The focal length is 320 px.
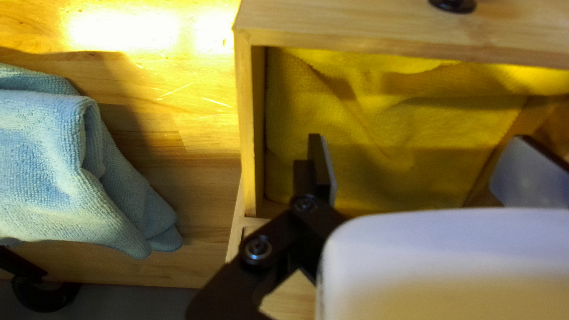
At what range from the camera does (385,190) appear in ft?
0.710

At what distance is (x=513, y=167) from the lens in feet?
0.445

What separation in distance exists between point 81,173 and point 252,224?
0.380 feet

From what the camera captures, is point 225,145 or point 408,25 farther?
point 225,145

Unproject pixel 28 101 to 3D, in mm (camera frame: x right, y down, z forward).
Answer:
(-156, -32, 194)

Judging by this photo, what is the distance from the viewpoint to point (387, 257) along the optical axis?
0.067 m

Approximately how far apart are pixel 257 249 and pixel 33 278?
0.610 metres

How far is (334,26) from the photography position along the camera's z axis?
101 mm

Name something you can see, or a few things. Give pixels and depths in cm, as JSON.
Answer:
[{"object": "crumpled yellow towel", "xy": [391, 146], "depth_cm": 19.2}, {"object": "folded light-blue towel", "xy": [49, 156], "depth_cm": 20.5}, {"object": "open light-wood drawer", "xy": [246, 133], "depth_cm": 13.1}]

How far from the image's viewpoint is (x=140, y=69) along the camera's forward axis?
0.206 meters

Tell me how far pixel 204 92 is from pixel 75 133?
8.3 cm

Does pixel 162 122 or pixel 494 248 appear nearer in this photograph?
pixel 494 248

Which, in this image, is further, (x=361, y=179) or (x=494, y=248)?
(x=361, y=179)

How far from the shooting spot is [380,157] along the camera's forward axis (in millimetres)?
197

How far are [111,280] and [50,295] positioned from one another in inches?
4.02

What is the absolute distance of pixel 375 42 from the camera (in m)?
0.099

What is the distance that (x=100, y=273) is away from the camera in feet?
1.728

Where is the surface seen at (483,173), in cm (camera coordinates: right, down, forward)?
(13.0, 1.3, 20.0)
